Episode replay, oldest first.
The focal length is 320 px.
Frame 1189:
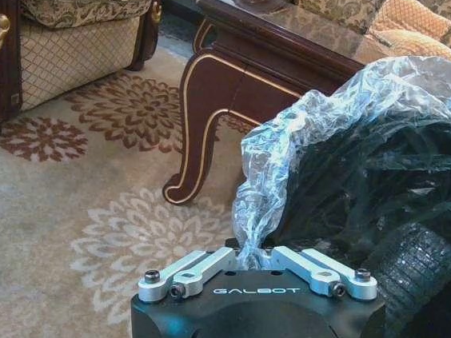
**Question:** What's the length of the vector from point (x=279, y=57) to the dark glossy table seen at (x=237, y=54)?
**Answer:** 84 millimeters.

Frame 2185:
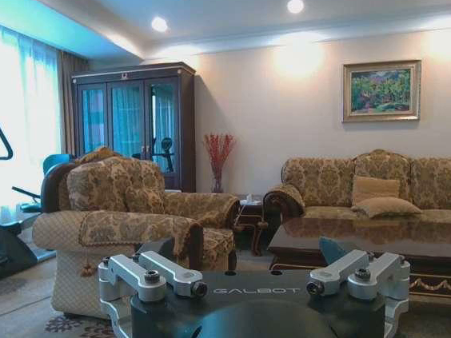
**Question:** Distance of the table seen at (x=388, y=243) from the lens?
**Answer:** 1640 millimeters.

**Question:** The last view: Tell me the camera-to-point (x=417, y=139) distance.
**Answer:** 3296 millimeters.

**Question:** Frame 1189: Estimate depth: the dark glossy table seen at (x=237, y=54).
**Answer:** 618 millimeters.

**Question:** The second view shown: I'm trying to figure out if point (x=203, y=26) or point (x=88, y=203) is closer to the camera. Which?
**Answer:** Point (x=88, y=203).

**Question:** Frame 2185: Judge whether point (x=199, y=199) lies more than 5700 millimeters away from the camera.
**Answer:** No.

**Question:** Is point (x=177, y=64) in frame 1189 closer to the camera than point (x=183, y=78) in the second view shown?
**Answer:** Yes.

